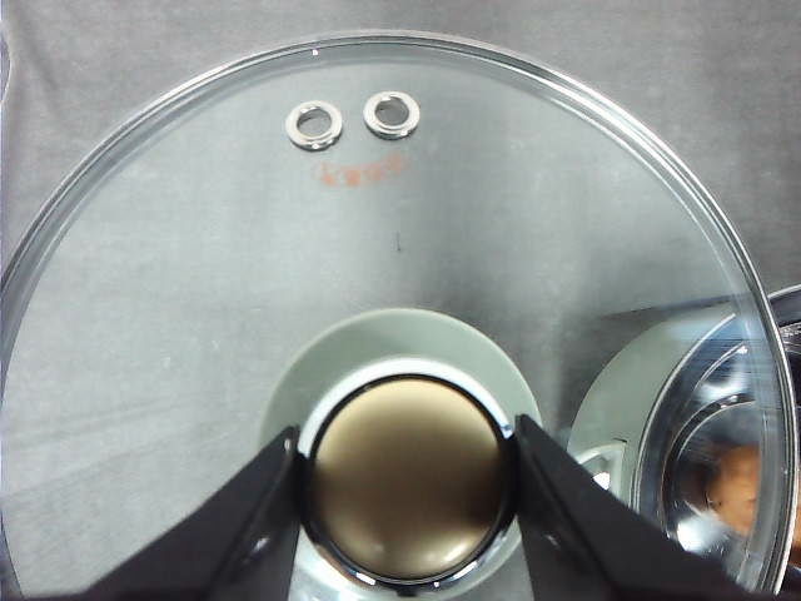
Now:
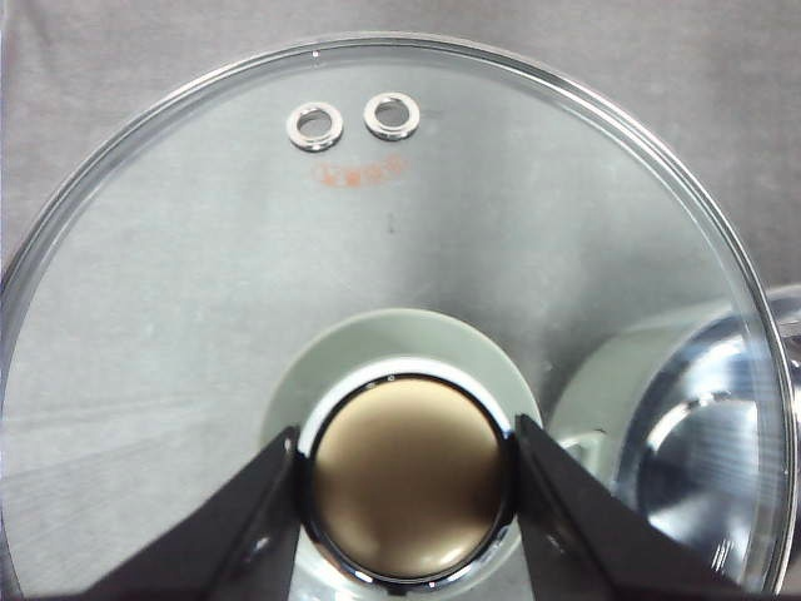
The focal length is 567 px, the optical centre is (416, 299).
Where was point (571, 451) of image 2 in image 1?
[589, 457]
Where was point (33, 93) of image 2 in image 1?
[40, 129]
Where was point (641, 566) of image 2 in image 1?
on the gripper
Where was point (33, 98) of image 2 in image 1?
[40, 134]
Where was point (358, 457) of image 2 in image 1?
moved
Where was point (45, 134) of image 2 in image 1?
[54, 169]
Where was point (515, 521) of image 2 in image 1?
on the gripper
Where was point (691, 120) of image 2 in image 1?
[691, 120]
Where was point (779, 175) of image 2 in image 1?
[783, 170]
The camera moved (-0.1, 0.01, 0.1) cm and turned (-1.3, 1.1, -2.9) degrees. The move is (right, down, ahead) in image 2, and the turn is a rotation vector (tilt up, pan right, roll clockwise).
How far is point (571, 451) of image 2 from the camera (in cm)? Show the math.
In image 1: (589, 457)
Lens distortion: small
Without the rotation = (589, 457) rotated by (1.3, -1.1, 2.9) degrees = (568, 451)
Parallax in x = 568 - 571 = -3 px, too small to triangulate
Depth ~ 29.9 cm
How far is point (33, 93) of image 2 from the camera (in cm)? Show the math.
In image 1: (40, 129)
Lens distortion: small
Without the rotation = (40, 129) rotated by (1.3, -1.1, 2.9) degrees = (31, 93)
Parallax in x = 31 - 33 = -2 px, too small to triangulate
Depth ~ 45.6 cm
